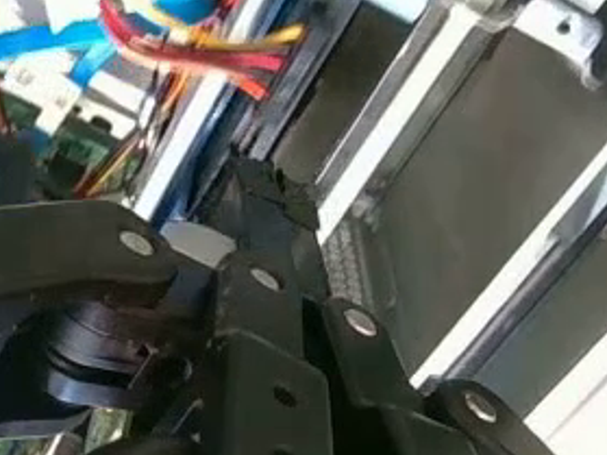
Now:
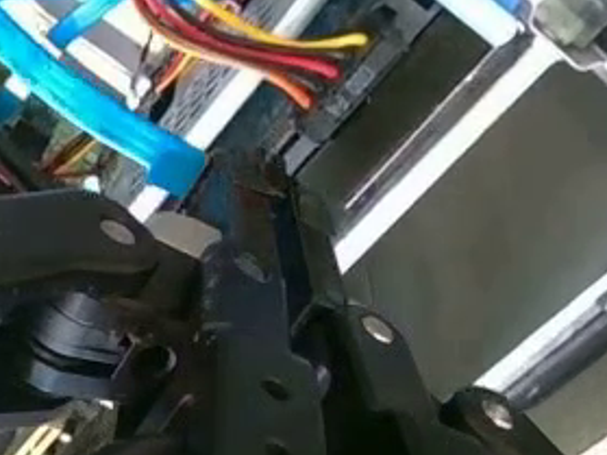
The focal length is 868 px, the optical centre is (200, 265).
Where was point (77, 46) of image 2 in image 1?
[98, 80]
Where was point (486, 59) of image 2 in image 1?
[414, 32]
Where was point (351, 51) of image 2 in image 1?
[290, 44]
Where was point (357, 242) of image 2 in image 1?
[333, 210]
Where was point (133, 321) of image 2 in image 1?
moved
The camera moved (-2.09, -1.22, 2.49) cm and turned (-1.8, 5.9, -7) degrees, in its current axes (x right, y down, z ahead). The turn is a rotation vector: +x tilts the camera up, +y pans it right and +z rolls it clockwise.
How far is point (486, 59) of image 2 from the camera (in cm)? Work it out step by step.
Same point in image 1: (414, 32)
Lens distortion: small
Corrected for the turn = (414, 32) rotated by (1.8, -5.9, 7) degrees = (351, 30)
Shift in x = 351 - 486 = -135 px
Pixels from centre = 351 - 200 = 151 px
Depth = (focal length * move right - pixels from centre * move ahead) / shift = (868 * (-2.09) - 151 * 2.49) / (-135) = (-1814.12 - 375.99) / (-135) = -2190.11 / (-135) = 16.2 cm
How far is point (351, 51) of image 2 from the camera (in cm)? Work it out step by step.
Same point in image 1: (290, 44)
Lens distortion: small
Corrected for the turn = (290, 44) rotated by (1.8, -5.9, 7) degrees = (229, 24)
Shift in x = 229 - 351 = -122 px
Pixels from centre = 229 - 200 = 29 px
Depth = (focal length * move right - pixels from centre * move ahead) / shift = (868 * (-2.09) - 29 * 2.49) / (-122) = (-1814.12 - 72.21) / (-122) = -1886.33 / (-122) = 15.5 cm
